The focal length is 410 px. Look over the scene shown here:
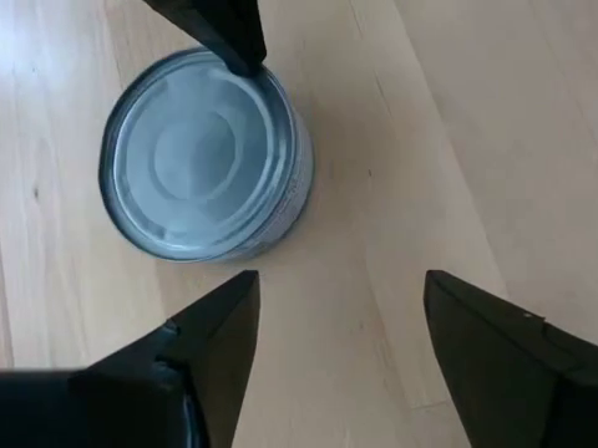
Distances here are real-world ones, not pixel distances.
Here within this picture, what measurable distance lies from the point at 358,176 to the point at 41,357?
183 mm

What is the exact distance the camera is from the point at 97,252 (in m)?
0.20

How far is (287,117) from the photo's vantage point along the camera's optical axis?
167 millimetres

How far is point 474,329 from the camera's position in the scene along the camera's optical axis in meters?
0.08

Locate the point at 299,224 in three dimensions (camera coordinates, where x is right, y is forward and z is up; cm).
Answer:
(0.0, 17.4, 0.0)

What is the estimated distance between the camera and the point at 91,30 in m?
0.23

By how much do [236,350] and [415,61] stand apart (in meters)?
0.14

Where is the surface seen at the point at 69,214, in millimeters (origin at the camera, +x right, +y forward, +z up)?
(-120, 213, 5)

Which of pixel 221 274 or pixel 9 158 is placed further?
pixel 9 158

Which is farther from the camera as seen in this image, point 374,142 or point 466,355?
point 374,142

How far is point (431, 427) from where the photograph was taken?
0.497 feet

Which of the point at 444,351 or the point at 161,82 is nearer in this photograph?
the point at 444,351

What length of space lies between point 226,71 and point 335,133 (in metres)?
0.05

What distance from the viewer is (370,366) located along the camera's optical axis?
16.0 cm

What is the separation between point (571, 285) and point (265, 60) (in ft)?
0.52

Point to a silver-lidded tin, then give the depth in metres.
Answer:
[207, 157], 0.174 metres

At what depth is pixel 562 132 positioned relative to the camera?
149 millimetres

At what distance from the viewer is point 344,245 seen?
167 millimetres
